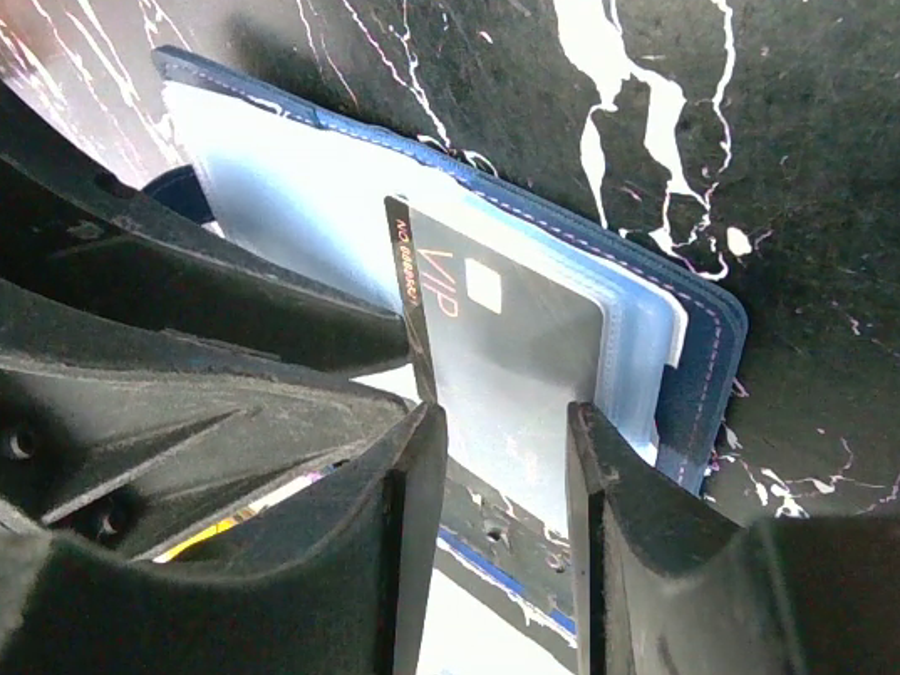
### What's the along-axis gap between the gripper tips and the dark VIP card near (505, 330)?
0.6 in

